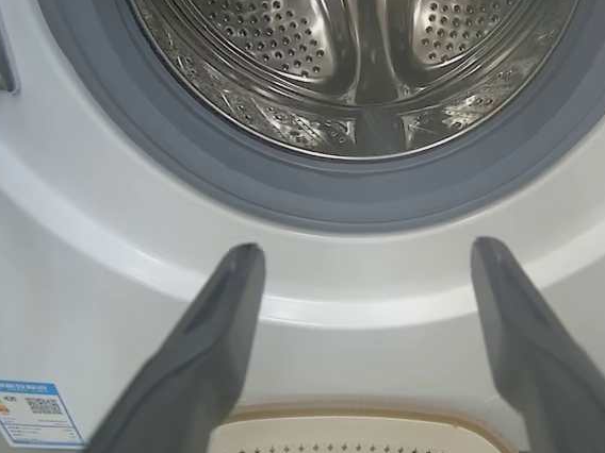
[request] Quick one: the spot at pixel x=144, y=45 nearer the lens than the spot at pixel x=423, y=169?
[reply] yep
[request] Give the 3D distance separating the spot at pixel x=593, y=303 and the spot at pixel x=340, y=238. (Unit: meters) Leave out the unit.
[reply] 0.199
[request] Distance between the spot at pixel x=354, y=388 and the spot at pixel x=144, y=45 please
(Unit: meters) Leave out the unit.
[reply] 0.310
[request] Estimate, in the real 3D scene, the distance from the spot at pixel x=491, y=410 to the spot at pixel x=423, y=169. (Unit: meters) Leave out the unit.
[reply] 0.257
